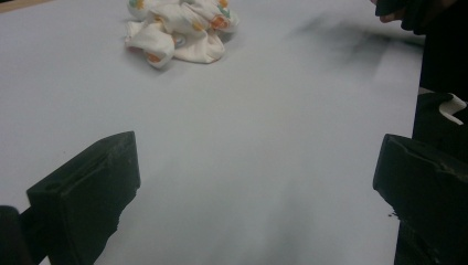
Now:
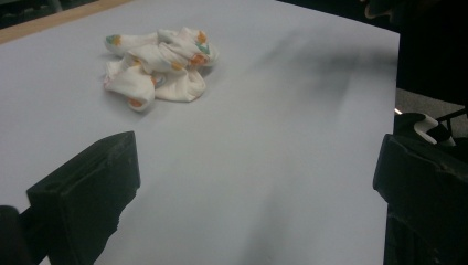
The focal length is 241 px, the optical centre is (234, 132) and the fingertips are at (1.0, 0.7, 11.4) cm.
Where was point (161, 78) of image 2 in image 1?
[181, 39]
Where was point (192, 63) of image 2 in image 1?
[212, 26]
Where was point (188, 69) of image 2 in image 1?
[208, 31]
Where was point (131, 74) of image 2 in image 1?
[152, 30]
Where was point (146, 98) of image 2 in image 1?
[166, 52]
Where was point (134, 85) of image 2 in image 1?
[154, 40]
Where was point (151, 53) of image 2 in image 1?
[173, 11]
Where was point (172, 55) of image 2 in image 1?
[193, 15]
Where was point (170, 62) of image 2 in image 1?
[191, 21]
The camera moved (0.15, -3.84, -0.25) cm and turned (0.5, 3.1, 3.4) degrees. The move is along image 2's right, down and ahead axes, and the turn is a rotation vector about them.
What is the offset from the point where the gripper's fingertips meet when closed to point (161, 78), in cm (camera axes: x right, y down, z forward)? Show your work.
Match in image 1: (181, 39)
Lens distortion: small
Without the rotation = (181, 39) rotated by (-0.5, -3.1, -3.4) degrees = (162, 44)
Parallax in y = 44 - 78 = -34 px
Pixels from centre = 44 - 132 = -88 px
Depth = (focal length * move down - pixels from centre * move ahead) / parallax = (241 * (-3.84) - (-88) * (-0.25)) / (-34) = (-925.44 - 22) / (-34) = -947.44 / (-34) = 27.9 cm
Right of the camera = (x - centre x) * depth / focal length = (161 - 234) * 27.9 / 241 = -8.5 cm
Down from the camera = (y - centre y) * depth / focal length = (78 - 132) * 27.9 / 241 = -6.3 cm
Offset = (right, down, depth) - fingertips = (-8.5, -6.3, 27.9) - (1.0, 0.7, 11.4) = (-9.5, -7.0, 16.5) cm
Between the fingers? no
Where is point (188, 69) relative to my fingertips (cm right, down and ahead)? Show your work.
Match in image 1: (208, 31)
Lens distortion: small
Without the rotation = (208, 31) rotated by (-0.5, -3.1, -3.4) degrees = (189, 35)
Parallax in y = 35 - 69 = -34 px
Pixels from centre = 35 - 132 = -97 px
Depth = (focal length * move down - pixels from centre * move ahead) / parallax = (241 * (-3.84) - (-97) * (-0.25)) / (-34) = (-925.44 - 24.25) / (-34) = -949.69 / (-34) = 27.9 cm
Right of the camera = (x - centre x) * depth / focal length = (188 - 234) * 27.9 / 241 = -5.3 cm
Down from the camera = (y - centre y) * depth / focal length = (69 - 132) * 27.9 / 241 = -7.3 cm
Offset = (right, down, depth) - fingertips = (-5.3, -7.3, 27.9) - (1.0, 0.7, 11.4) = (-6.3, -8.0, 16.5) cm
Between the fingers? no
